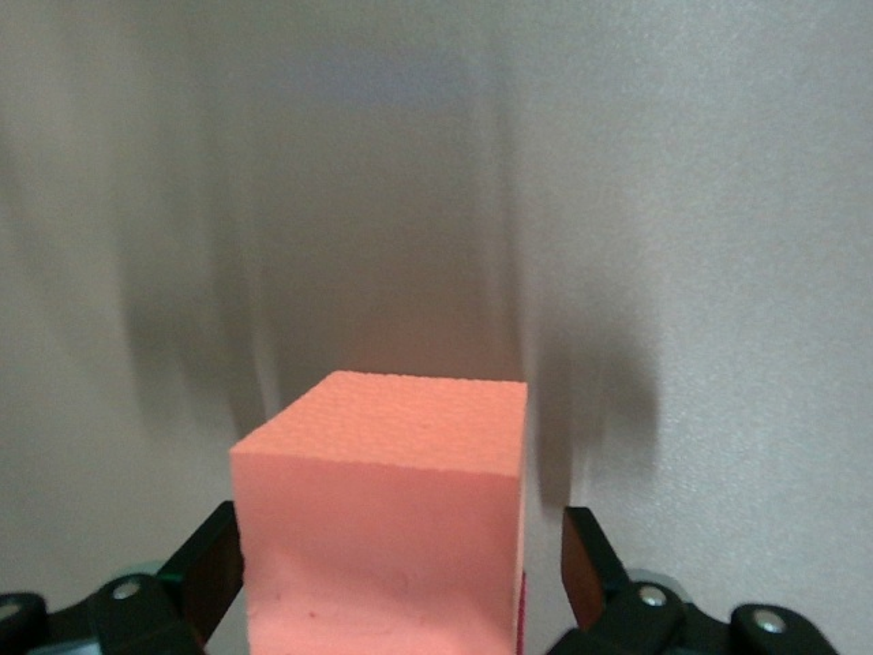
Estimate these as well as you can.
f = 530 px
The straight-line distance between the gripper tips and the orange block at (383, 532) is 64 millimeters.
